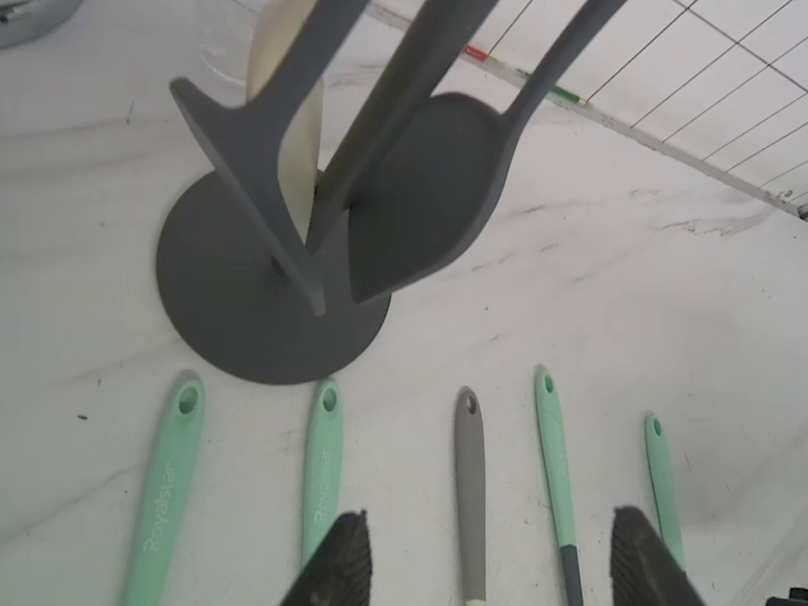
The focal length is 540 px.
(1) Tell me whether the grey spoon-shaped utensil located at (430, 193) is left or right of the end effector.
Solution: left
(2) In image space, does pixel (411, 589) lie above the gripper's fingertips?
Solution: no
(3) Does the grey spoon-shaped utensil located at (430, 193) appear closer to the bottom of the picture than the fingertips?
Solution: no
